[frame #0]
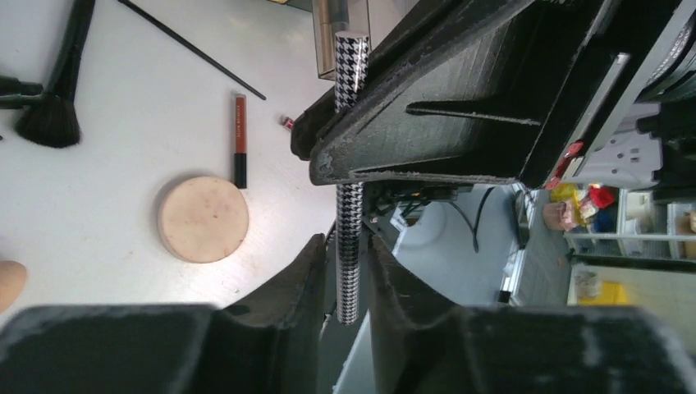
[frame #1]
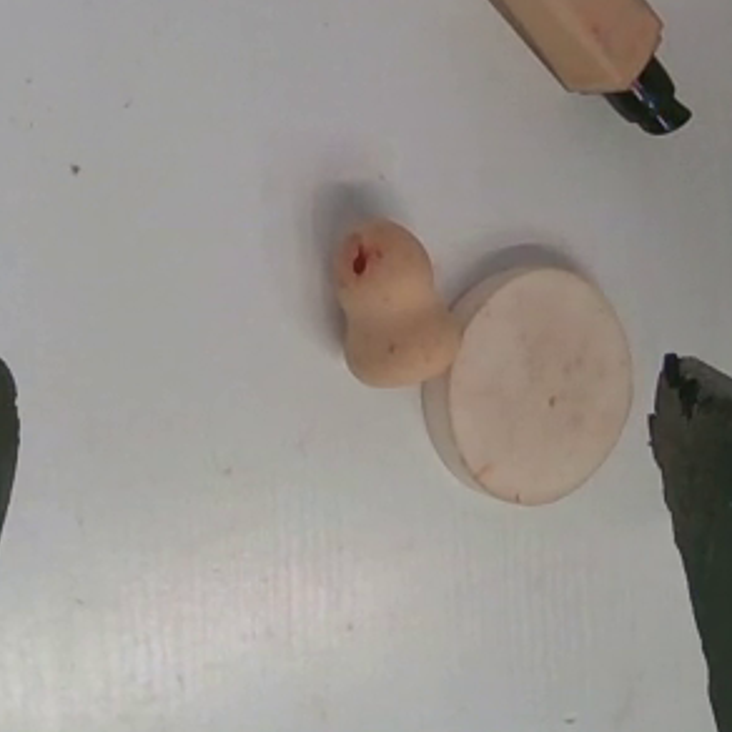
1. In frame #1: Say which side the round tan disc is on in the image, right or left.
right
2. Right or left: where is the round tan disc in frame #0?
left
